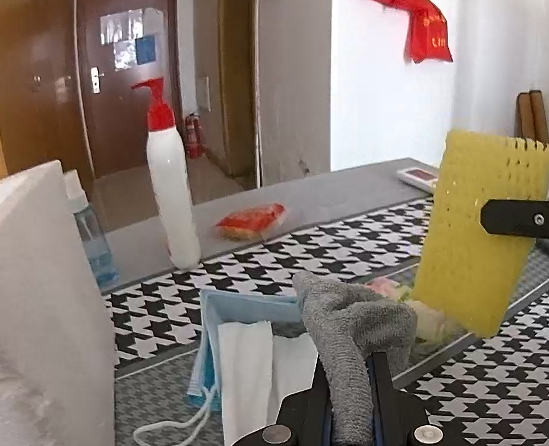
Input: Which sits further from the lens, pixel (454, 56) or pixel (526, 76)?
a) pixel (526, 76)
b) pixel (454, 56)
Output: a) pixel (526, 76)
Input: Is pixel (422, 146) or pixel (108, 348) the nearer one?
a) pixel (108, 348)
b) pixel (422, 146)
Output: a) pixel (108, 348)
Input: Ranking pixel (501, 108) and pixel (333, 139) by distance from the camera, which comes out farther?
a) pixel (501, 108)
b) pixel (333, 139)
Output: a) pixel (501, 108)
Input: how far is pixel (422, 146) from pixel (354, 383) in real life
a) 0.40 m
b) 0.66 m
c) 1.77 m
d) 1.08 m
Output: c) 1.77 m
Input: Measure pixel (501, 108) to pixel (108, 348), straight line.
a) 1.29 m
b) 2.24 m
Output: b) 2.24 m
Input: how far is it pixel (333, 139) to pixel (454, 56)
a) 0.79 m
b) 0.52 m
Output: a) 0.79 m
